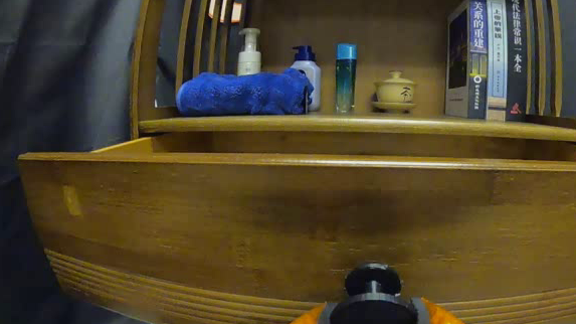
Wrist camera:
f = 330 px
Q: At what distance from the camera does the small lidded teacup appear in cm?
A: ~56.7 cm.
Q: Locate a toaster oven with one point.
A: No toaster oven visible.
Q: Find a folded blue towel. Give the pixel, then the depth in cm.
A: <242, 93>, 41.0 cm
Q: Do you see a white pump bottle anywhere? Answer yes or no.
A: Yes.
